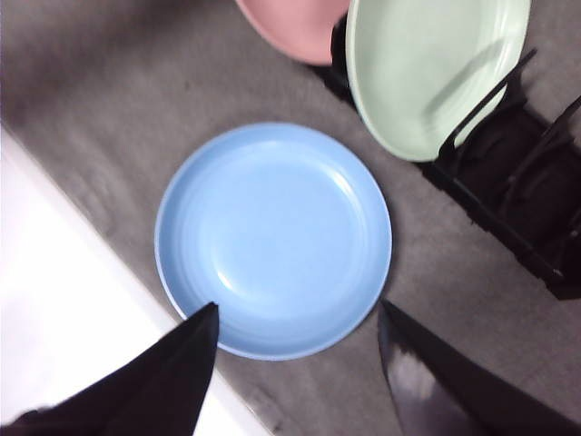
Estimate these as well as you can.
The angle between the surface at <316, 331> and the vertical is 65°.
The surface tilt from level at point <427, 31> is 47°.
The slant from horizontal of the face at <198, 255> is 11°.
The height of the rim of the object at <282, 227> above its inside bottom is 0.8 in.
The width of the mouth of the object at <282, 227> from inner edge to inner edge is 7.4 in.
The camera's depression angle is 77°.
